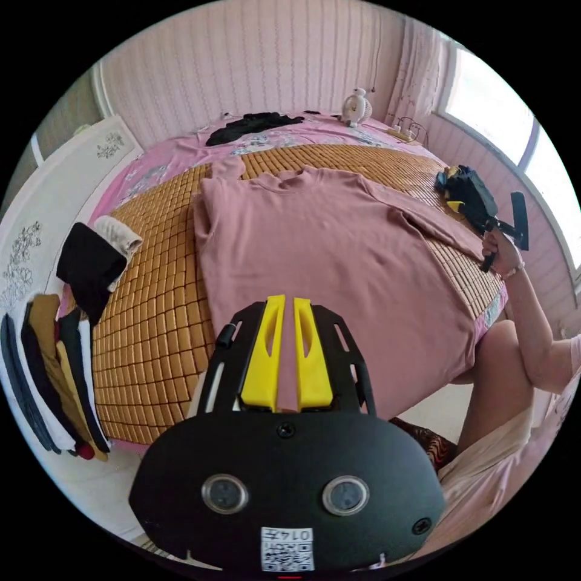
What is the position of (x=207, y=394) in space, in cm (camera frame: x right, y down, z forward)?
(-3.6, 4.1, 6.0)

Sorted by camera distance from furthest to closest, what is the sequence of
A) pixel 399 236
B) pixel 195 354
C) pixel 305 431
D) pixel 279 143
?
pixel 279 143 > pixel 399 236 > pixel 195 354 > pixel 305 431

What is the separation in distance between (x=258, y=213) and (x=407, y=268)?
0.386m

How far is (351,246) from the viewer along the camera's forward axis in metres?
0.365

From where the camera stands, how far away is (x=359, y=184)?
468 mm

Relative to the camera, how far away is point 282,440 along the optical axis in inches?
1.69

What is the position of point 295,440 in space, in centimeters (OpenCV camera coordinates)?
(0.1, 4.6, 4.3)

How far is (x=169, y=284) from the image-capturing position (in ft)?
1.098

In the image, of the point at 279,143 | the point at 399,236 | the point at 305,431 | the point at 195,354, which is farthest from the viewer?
the point at 279,143

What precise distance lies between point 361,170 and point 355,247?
1.491ft

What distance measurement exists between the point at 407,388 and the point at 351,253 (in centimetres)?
30.3

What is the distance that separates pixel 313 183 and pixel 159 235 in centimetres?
50.1

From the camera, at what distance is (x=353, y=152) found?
63.0 centimetres

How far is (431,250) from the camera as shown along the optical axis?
0.369 metres

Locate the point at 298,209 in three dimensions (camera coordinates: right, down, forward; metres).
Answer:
(0.017, -0.223, 0.410)

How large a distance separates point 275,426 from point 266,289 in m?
0.280

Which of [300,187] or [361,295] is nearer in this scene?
[361,295]

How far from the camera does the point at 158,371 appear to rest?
26.2cm

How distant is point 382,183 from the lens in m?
0.518

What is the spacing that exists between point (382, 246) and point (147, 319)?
0.576 m

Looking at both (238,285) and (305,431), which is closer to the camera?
(305,431)

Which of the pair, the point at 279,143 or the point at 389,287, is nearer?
the point at 389,287

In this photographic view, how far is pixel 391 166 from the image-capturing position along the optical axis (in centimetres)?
60.1
